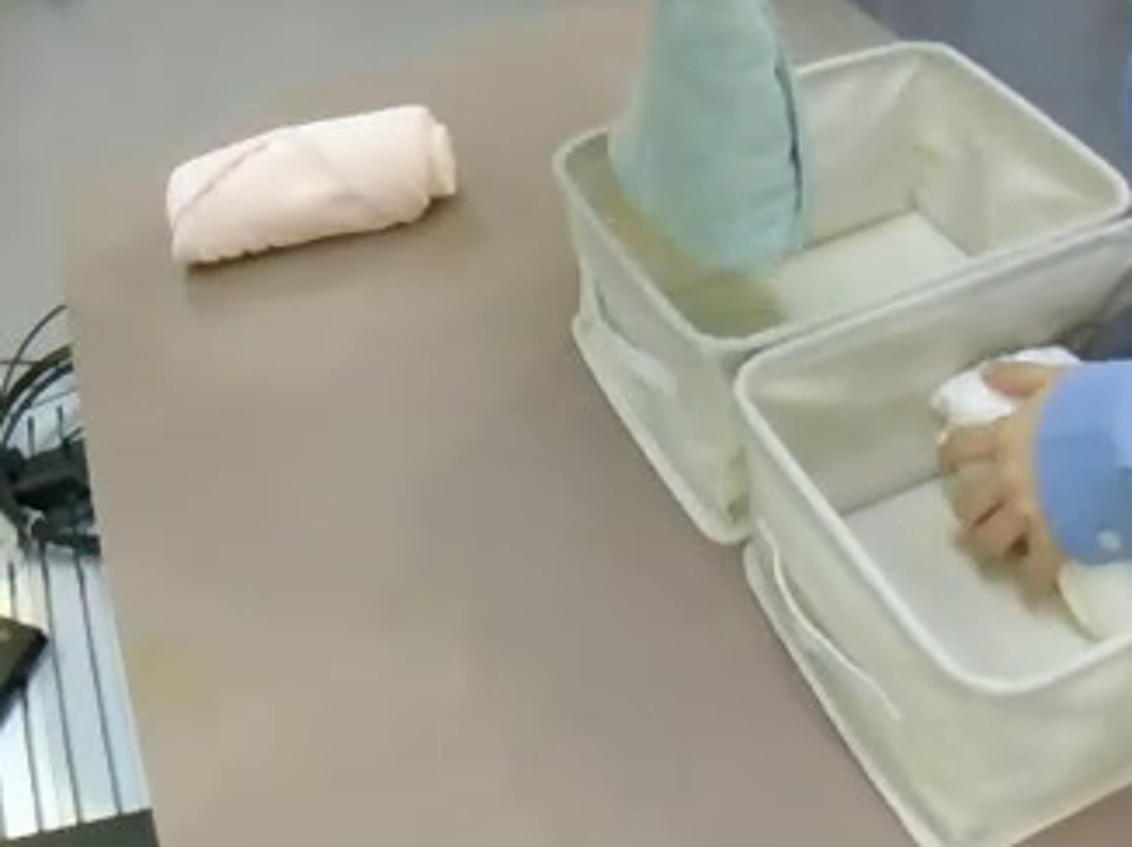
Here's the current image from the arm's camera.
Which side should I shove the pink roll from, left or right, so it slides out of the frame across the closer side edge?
Right
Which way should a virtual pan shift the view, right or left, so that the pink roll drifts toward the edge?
Right
